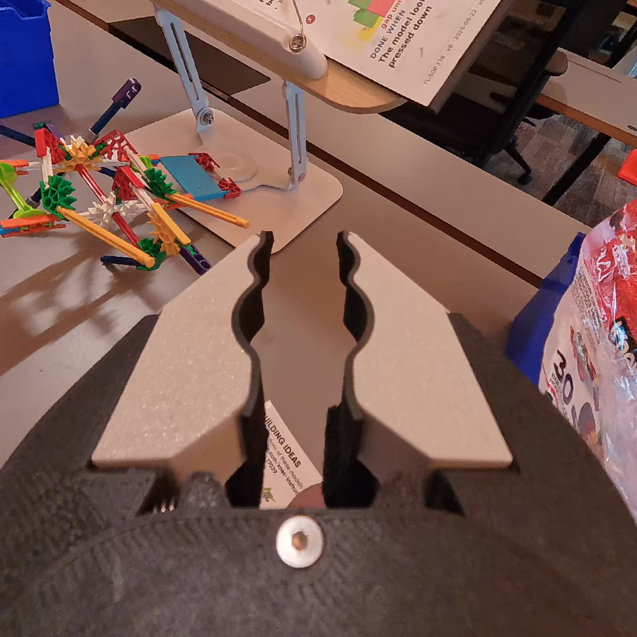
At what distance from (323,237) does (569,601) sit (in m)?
0.358

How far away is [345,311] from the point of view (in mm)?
111

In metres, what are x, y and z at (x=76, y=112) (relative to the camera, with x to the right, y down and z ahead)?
(-0.275, -0.234, 0.405)

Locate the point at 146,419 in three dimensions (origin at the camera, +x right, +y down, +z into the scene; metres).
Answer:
(-0.030, 0.017, 0.070)

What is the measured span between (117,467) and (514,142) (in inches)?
112.18

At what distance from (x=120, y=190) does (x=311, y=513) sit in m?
0.275

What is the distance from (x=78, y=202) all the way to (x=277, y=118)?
28.1 cm

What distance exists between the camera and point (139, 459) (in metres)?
0.065

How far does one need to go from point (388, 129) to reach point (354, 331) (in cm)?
52.3

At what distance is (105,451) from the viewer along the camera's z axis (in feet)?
0.215

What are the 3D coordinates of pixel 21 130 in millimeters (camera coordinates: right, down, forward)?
(-308, -196, 371)

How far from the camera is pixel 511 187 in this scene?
20.78 inches

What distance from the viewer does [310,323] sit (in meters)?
0.327

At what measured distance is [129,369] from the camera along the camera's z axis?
3.08 inches

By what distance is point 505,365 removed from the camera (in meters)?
0.083

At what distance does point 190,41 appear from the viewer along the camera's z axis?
1.855ft

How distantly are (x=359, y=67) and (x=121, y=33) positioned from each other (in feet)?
1.732

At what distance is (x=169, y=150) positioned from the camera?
0.401 metres
